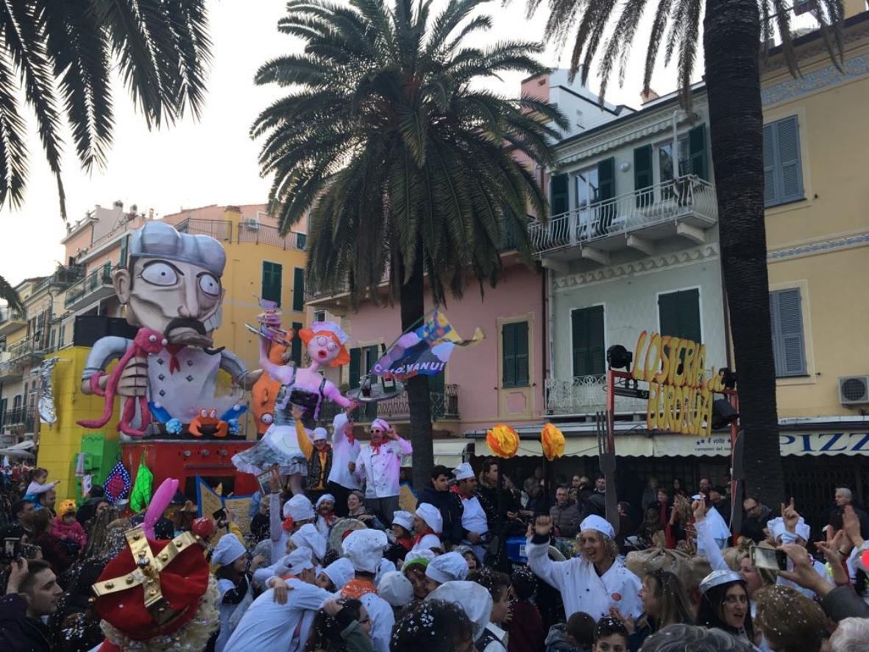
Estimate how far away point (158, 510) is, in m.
4.211
